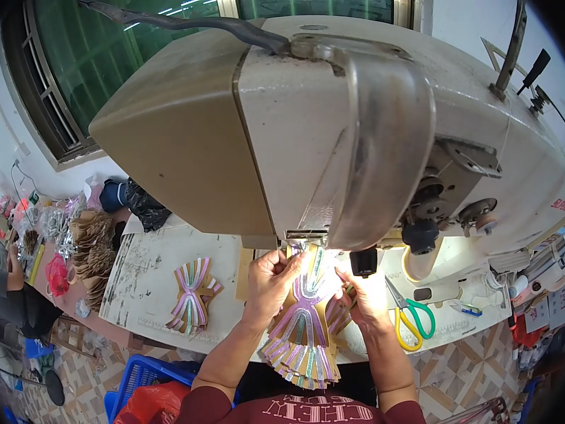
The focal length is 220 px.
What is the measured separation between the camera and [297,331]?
27.4 centimetres

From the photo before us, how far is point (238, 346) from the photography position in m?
0.263

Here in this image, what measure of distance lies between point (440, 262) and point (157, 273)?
63.3 cm

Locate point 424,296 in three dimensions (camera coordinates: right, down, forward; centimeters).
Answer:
(33.2, 19.2, 39.2)

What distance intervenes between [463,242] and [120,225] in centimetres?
96.6

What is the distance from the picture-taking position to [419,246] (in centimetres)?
9.8

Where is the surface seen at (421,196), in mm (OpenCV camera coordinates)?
(63, -7, 84)

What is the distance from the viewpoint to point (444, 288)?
1.277 ft

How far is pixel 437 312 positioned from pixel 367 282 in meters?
0.300

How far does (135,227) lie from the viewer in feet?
1.817

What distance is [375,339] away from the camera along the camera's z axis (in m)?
0.258

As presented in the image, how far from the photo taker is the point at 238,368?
0.914ft

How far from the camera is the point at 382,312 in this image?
245 millimetres

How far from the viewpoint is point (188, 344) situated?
367 mm

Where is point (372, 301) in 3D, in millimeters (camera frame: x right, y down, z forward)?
(119, 115, 247)

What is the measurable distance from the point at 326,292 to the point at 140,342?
599mm

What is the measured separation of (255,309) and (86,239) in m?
0.710
